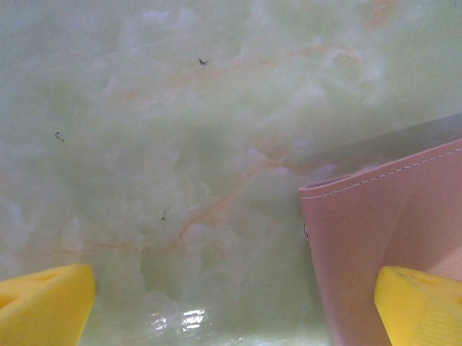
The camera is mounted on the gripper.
Query: Is the gap between the fingertips and the wallet smaller than 8 cm?
Result: Yep
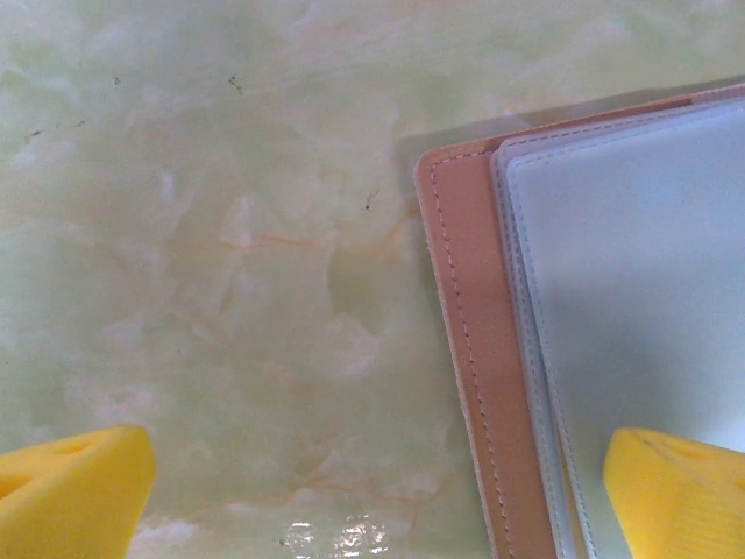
Query: Is the gap between the fingertips and the wallet smaller than 3 cm?
Result: Nope
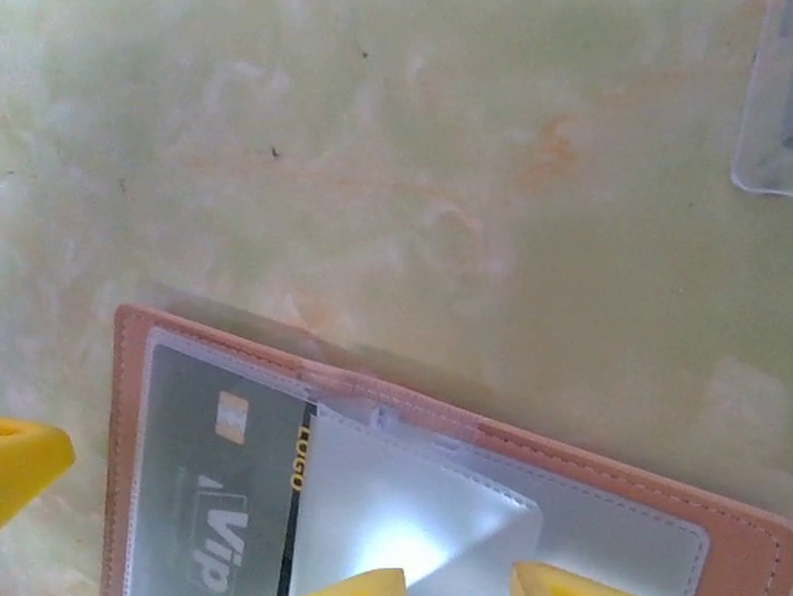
Query: Is the gap between the fingertips and the thin credit card smaller than 10 cm?
Result: Yep
